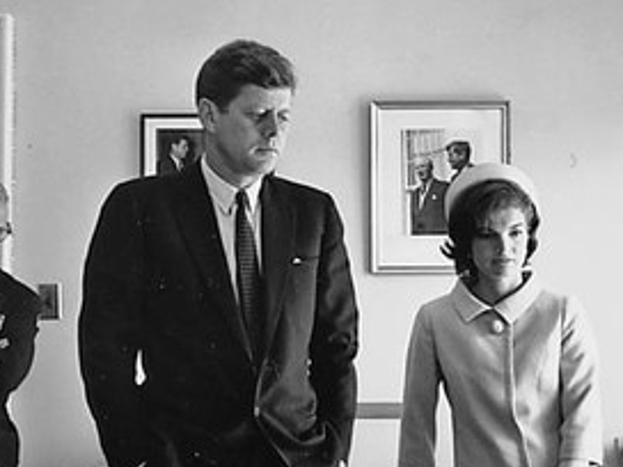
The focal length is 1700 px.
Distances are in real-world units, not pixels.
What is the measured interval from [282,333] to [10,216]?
128 cm

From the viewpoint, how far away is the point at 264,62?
379 cm

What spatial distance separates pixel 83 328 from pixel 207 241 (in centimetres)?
33

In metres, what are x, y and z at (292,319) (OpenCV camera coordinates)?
(-0.04, 0.18, 3.65)

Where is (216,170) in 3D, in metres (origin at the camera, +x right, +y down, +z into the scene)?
(-0.21, -0.14, 3.77)

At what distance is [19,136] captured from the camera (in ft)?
15.3

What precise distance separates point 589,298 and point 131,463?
1616 mm

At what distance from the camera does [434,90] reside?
4.71 meters

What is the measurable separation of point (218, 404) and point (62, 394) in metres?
1.12

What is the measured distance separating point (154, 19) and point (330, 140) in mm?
590

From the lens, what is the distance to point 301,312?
3.66 m

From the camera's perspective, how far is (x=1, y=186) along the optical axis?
4309mm

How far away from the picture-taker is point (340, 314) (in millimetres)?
3710

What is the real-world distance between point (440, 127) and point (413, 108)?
9 cm

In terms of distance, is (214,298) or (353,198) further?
(353,198)

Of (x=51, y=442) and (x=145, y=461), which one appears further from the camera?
(x=51, y=442)

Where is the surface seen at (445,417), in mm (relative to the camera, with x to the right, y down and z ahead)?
(369, 508, 4664)

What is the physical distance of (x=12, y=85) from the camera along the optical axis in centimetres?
465

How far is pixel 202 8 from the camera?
15.4ft

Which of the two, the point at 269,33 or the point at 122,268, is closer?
the point at 122,268

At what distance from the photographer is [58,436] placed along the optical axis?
15.1ft
